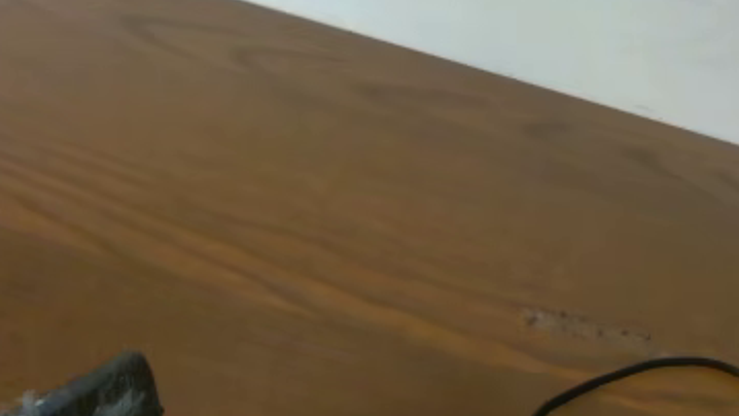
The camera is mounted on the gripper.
Question: The surface at (227, 27) is less than 37cm from camera, true?
Answer: nope

Question: Using depth, how far is the surface at (423, 149) from the surface at (118, 412), in cm? Leave out the unit.
Answer: 39.8

Question: Which is closest to the camera between the surface at (118, 412) and the surface at (423, 149)?
Answer: surface at (118, 412)

Question: How far into the scene is the surface at (420, 235), counting from the camera, in cm? Leave out the unit.
Answer: 39.7

Question: Please tell me the depth of the surface at (25, 336) as seen from the camera. Answer in cm. Leave out the unit.
Answer: 30.2

